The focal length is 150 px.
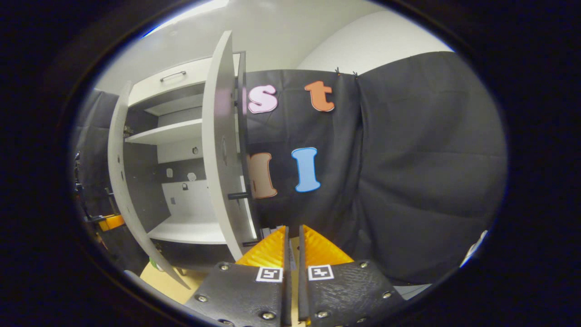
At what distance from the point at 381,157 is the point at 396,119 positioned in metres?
0.26

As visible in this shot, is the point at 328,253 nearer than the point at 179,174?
Yes

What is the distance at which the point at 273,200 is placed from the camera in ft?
2.56

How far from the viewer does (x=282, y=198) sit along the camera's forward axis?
2.590 feet

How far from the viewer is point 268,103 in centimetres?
75.8

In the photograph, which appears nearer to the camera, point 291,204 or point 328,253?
point 328,253

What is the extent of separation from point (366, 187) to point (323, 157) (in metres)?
0.34

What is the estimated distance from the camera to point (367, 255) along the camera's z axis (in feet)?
2.58

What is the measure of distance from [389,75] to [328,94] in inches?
17.40

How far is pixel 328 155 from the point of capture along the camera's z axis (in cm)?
80.6

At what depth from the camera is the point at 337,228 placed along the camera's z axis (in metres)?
0.87

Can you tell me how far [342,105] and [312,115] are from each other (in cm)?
21.8

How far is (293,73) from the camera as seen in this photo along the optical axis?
2.624 feet

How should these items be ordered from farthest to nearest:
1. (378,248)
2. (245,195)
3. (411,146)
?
(378,248) > (411,146) > (245,195)

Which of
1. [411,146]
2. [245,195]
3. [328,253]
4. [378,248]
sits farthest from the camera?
[378,248]

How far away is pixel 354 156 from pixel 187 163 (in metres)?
0.89

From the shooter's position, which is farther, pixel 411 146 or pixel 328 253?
pixel 411 146

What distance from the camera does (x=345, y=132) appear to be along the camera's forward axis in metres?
0.79

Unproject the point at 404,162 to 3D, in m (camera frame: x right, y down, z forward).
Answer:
(0.548, -0.026, 0.558)

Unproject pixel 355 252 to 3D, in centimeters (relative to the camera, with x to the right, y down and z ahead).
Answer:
(50.0, 75.9, 88.9)

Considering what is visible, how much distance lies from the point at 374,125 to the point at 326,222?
73.3 centimetres

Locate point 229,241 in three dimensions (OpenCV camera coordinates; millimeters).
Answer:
(-69, 95, 133)

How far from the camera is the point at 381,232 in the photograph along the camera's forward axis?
0.67m
